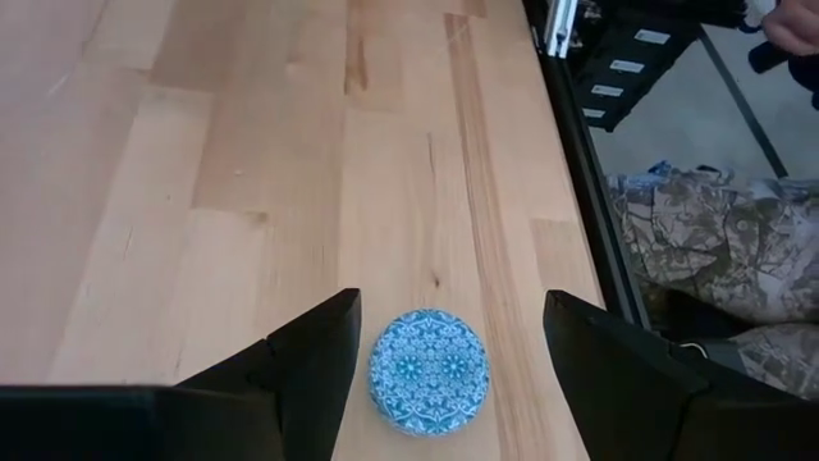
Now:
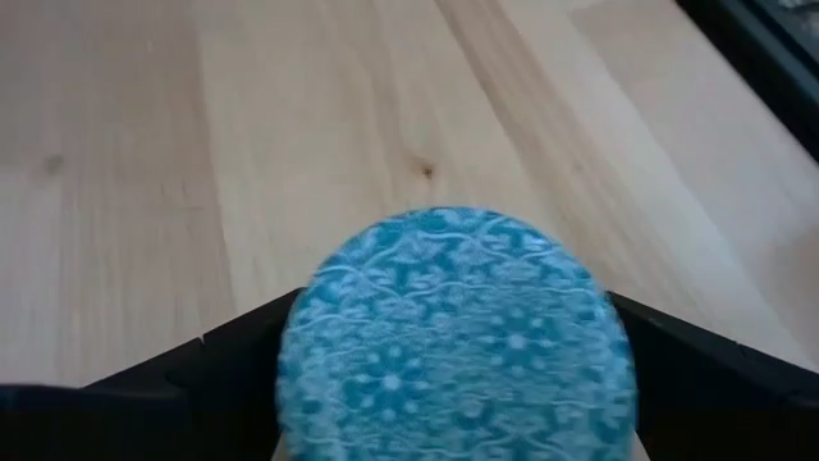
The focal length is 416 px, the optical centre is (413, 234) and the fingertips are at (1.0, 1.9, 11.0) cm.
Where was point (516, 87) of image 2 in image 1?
[490, 252]
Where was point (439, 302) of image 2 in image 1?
[431, 346]
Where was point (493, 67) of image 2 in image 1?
[483, 236]
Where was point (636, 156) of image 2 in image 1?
[533, 308]
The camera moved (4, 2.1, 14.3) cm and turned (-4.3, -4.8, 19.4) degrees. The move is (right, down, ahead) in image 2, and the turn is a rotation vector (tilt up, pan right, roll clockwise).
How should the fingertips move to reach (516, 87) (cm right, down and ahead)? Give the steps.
Same point in image 1: (490, 252)
Lens distortion: small
Without the rotation = (490, 252) rotated by (4.3, 4.8, -19.4) degrees = (523, 188)
Disparity in y = 188 − 87 = 101 px
Pixels from centre = 188 − 234 = -46 px
Depth = (focal length × move down − pixels from centre × move ahead) / disparity = (416 × 2.1 − (-46) × 14.3) / 101 = (873.6 − (-657.8)) / 101 = 1531.4 / 101 = 15.2 cm
Right of the camera = (x − centre x) × depth / focal length = (516 − 413) × 15.2 / 416 = 3.8 cm
Down from the camera = (y − centre y) × depth / focal length = (87 − 234) × 15.2 / 416 = -5.4 cm
Offset = (right, down, depth) − fingertips = (3.8, -5.4, 15.2) − (1.0, 1.9, 11.0) = (2.8, -7.3, 4.2) cm
If I closed now, would that point be between the fingertips? no
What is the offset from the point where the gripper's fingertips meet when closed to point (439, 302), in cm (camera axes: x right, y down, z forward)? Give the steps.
Same point in image 1: (431, 346)
Lens distortion: small
Without the rotation = (431, 346) rotated by (4.3, 4.8, -19.4) degrees = (496, 297)
Disparity in x = 496 − 439 = 57 px
Pixels from centre = 496 − 413 = 83 px
Depth = (focal length × move right − pixels from centre × move ahead) / disparity = (416 × 4 − 83 × 14.3) / 57 = (1664 − 1186.9) / 57 = 477.1 / 57 = 8.4 cm
Right of the camera = (x − centre x) × depth / focal length = (439 − 413) × 8.4 / 416 = 0.5 cm
Down from the camera = (y − centre y) × depth / focal length = (302 − 234) × 8.4 / 416 = 1.4 cm
Offset = (right, down, depth) − fingertips = (0.5, 1.4, 8.4) − (1.0, 1.9, 11.0) = (-0.5, -0.5, -2.6) cm
If I closed now, would that point be between the fingertips? maybe
